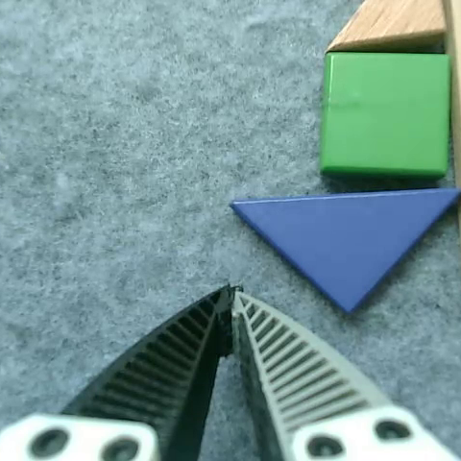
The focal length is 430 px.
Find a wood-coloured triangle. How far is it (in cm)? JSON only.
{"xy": [399, 27], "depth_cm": 11.9}
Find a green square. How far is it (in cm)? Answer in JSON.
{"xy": [386, 112], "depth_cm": 11.7}
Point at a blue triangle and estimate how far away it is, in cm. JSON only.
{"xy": [351, 231], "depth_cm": 11.6}
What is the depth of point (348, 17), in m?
0.129
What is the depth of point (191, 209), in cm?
13.0
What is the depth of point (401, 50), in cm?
12.2
